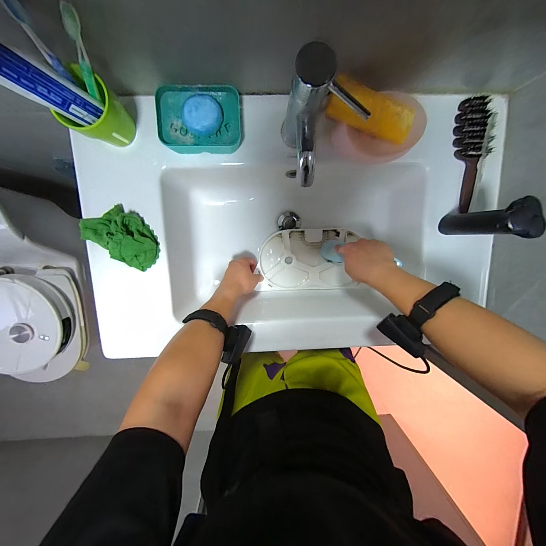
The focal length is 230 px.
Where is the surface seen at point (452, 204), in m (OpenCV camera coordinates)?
(0.351, -0.134, 0.456)

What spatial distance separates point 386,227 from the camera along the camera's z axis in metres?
0.552

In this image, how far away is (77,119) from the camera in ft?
1.105

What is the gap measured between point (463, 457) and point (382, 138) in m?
1.516

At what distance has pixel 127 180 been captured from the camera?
43.2 centimetres

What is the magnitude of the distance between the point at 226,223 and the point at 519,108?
605mm

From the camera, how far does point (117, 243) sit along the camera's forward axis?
404 millimetres

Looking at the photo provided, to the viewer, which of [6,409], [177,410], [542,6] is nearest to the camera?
[177,410]

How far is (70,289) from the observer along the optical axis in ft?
2.717

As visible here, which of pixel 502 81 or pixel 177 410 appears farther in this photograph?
pixel 502 81

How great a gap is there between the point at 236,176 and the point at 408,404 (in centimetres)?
151.2

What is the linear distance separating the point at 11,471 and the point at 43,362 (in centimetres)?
81.3

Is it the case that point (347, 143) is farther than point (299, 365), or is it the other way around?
point (299, 365)

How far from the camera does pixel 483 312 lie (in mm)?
281

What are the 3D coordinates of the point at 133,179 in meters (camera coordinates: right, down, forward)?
(-0.258, -0.173, 0.432)

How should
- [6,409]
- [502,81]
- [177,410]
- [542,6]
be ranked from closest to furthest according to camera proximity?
[177,410]
[542,6]
[502,81]
[6,409]

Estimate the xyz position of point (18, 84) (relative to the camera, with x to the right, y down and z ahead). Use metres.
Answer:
(-0.307, -0.227, 0.280)

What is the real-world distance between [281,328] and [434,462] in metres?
1.338

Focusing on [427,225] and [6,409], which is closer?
[427,225]

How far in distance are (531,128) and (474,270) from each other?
25.7 centimetres

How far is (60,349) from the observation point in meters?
0.810

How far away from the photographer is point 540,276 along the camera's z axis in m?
0.390

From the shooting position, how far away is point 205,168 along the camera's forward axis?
0.515 meters
